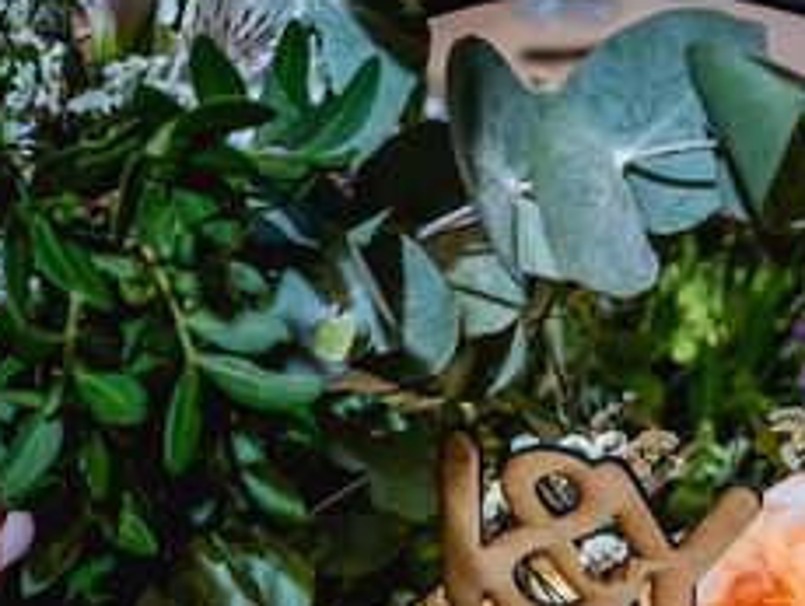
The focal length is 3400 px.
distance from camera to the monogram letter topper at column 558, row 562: 82 cm
